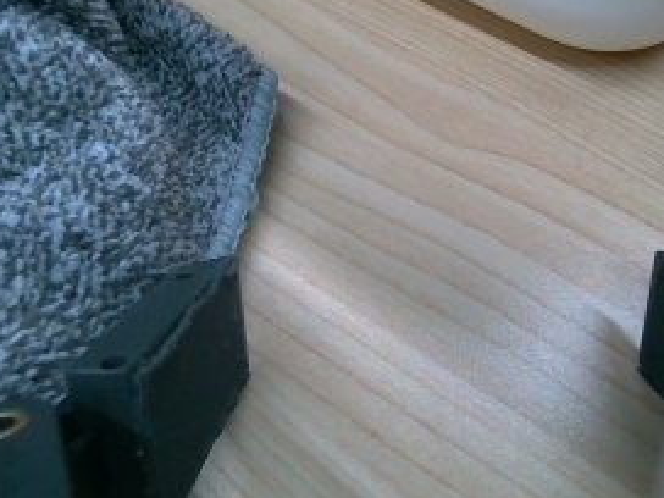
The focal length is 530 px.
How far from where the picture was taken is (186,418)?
7.2 cm

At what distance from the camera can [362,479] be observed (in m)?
0.10

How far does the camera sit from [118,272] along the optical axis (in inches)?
4.32

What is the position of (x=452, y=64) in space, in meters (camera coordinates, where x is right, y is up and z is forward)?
(0.034, 0.052, 0.146)

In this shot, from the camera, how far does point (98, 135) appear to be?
125mm

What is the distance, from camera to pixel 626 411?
0.10 m

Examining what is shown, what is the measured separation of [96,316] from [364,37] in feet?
0.34

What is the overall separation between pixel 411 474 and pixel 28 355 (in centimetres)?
7.3

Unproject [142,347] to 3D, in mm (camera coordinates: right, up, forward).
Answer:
(-22, -12, 66)

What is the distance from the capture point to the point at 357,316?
0.387 ft

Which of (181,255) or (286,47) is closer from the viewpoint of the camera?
(181,255)

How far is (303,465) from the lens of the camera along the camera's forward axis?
0.11 meters

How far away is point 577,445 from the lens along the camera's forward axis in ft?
0.33

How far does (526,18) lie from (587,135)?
0.121ft

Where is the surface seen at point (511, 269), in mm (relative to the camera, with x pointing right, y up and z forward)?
(41, -5, 117)

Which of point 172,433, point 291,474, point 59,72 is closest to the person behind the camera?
point 172,433

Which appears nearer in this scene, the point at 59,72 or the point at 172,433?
the point at 172,433

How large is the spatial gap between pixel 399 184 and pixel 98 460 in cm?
8.8

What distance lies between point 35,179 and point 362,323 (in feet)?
0.24

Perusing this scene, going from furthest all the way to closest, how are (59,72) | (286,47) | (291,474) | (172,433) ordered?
(286,47) → (59,72) → (291,474) → (172,433)

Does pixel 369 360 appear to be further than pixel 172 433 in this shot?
Yes

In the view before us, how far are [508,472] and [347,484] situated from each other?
0.03m

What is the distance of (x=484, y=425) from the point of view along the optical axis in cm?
10.5
